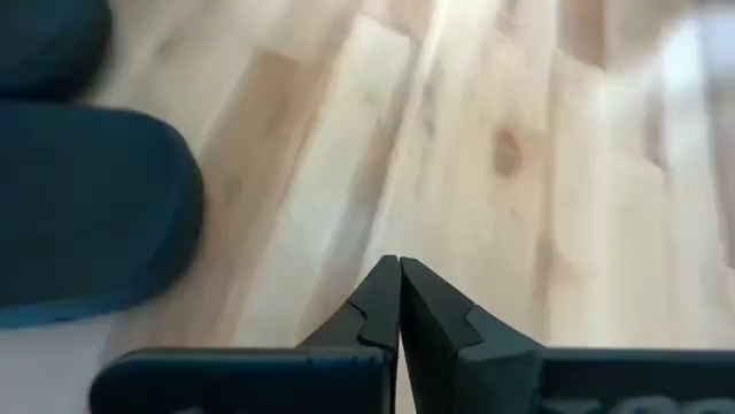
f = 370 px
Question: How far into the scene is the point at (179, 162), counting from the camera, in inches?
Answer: 5.5 in

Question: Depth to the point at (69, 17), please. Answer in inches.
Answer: 5.6 in

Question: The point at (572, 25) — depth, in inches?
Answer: 10.5 in

